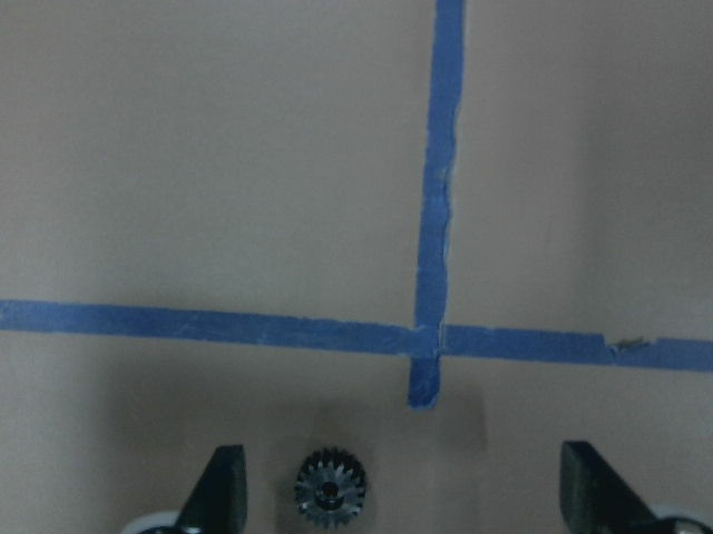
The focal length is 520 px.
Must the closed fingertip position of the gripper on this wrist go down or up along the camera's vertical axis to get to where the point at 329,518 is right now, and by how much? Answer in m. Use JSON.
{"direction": "down", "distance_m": 0.020}

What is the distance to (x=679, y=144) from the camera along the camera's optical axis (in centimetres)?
15.8

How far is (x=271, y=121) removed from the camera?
0.530 ft

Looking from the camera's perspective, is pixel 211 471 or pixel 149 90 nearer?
pixel 211 471

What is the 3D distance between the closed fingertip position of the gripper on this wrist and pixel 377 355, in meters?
0.031

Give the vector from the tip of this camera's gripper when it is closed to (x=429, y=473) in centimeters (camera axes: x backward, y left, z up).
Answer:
(-0.6, -1.0, -0.8)

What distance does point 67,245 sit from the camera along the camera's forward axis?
16.6 centimetres

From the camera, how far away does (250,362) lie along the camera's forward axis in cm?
16.6

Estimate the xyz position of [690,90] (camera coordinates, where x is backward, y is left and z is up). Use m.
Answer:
(-0.157, -0.101, 0.054)

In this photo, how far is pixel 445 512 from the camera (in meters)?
0.167

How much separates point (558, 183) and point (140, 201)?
131 mm

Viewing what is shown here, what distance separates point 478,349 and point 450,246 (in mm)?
34

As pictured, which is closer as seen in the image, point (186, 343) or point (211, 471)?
point (211, 471)

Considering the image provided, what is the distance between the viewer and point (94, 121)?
0.163 metres

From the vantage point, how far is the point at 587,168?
159 mm

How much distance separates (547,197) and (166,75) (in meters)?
0.125

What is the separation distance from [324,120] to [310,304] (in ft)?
0.190

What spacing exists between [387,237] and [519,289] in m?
0.045

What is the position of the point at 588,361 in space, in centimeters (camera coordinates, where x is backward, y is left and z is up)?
(-16.2, -7.2, -2.9)

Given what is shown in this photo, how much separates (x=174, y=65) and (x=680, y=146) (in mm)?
158

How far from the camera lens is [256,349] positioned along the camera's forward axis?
166 mm

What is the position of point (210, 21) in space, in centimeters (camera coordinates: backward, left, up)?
(-16.0, 4.6, 7.7)

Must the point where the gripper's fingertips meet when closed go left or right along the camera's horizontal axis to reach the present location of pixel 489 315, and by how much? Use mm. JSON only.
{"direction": "right", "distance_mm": 28}

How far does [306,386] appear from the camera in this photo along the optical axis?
16.6cm
